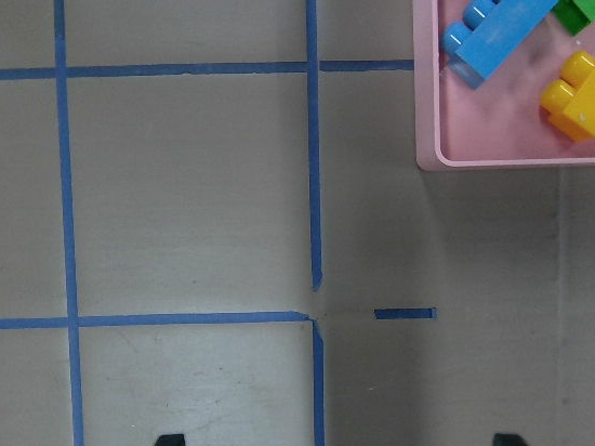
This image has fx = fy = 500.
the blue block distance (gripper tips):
40 cm.
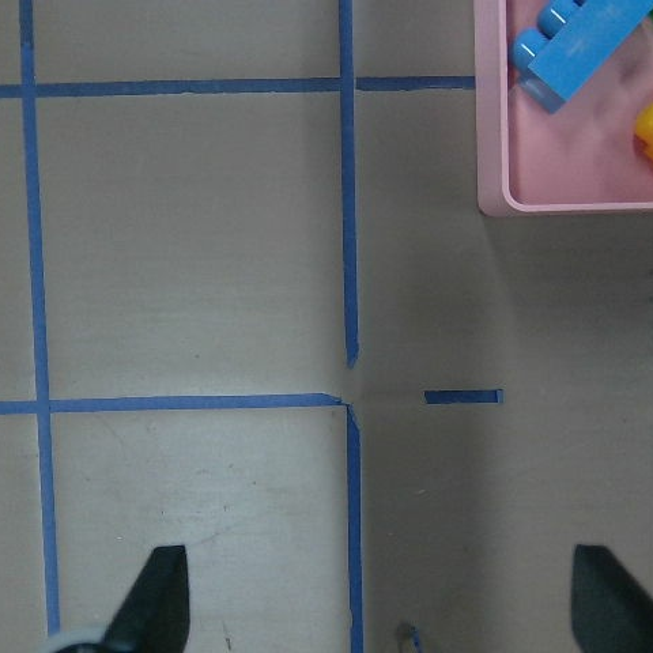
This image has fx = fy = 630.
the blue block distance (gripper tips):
40 cm.
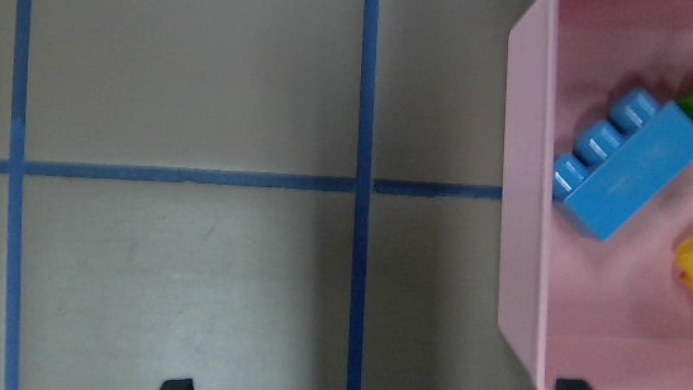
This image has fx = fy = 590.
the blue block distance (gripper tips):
28 cm.
